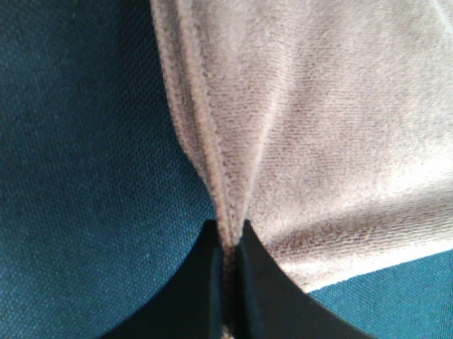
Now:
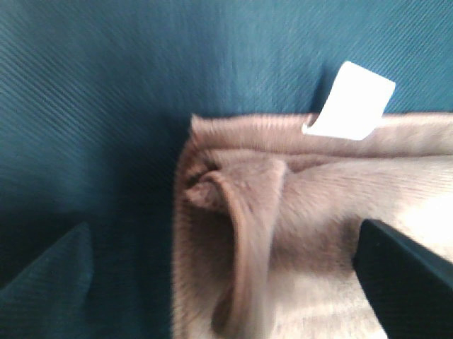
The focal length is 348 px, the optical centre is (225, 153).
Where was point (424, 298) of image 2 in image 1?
on the gripper
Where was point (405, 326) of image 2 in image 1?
on the gripper
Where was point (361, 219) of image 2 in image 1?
moved
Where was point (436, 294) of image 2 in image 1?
on the gripper
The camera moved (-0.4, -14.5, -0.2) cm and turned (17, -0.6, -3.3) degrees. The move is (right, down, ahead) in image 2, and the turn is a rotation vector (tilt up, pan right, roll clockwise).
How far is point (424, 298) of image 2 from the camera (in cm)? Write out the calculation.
In image 1: it moves with the camera, so can't triangulate
Depth: about 8.6 cm
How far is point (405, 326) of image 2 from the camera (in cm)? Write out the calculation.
In image 1: it moves with the camera, so can't triangulate
Depth: about 9.4 cm
